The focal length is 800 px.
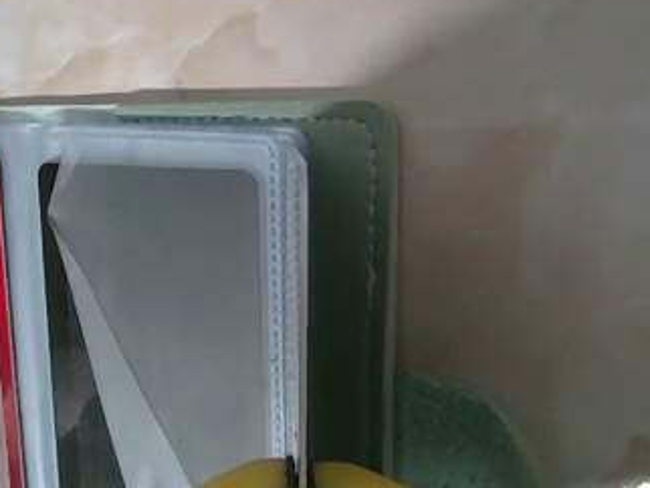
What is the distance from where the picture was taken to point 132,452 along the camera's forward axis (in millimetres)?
155

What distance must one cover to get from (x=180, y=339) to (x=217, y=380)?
10 mm

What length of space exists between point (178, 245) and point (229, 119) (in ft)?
0.077

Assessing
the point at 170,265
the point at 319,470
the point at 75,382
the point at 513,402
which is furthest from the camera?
the point at 75,382

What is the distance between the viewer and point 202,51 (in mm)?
139

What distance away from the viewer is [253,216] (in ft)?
0.422

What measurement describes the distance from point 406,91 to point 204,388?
0.063m

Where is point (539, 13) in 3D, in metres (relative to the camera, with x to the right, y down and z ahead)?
(0.029, -0.031, 0.106)

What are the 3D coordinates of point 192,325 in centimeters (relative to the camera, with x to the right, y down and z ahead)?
(-2.3, 1.4, 14.0)

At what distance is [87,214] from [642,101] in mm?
100

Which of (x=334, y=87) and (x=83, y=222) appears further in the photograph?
(x=83, y=222)

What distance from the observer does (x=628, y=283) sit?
0.106 m

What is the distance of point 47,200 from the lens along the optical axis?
0.511 ft

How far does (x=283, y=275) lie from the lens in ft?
0.419

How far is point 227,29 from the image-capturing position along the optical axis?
5.32 inches

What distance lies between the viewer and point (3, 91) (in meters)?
0.173

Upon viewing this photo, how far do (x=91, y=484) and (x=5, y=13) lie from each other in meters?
0.102

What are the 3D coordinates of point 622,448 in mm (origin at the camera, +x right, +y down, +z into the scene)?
(40, 28, 110)

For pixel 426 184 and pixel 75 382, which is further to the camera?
pixel 75 382

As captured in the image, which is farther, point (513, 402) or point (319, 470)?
point (513, 402)

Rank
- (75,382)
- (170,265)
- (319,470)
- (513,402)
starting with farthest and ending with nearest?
1. (75,382)
2. (170,265)
3. (513,402)
4. (319,470)

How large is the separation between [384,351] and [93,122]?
74 millimetres

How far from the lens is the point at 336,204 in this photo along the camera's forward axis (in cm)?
12.4
